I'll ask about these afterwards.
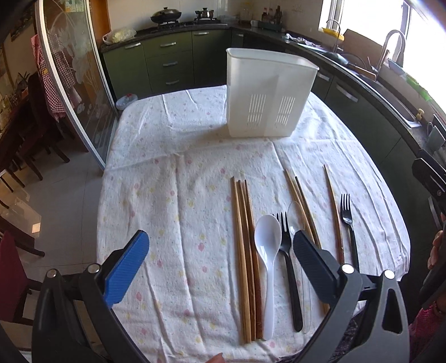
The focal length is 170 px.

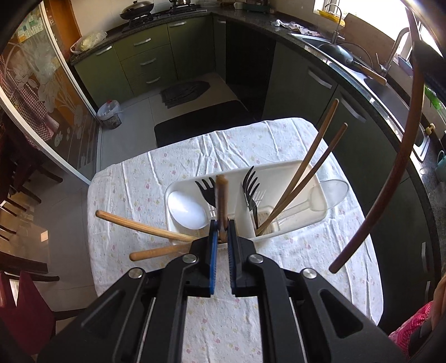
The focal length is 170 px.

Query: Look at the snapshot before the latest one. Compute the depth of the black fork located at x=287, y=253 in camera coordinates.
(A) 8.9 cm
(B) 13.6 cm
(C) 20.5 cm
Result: (C) 20.5 cm
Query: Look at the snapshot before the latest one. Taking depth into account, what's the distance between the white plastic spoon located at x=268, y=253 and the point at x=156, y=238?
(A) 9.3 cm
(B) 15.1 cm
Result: (B) 15.1 cm
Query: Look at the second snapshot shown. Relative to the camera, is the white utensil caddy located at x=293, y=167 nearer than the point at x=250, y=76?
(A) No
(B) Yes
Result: (B) Yes
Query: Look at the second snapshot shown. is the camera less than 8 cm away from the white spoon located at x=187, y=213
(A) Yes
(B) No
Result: (B) No
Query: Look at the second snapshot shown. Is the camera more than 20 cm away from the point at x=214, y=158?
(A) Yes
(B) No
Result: (A) Yes
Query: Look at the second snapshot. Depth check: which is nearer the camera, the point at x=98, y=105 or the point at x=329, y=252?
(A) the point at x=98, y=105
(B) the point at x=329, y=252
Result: (B) the point at x=329, y=252
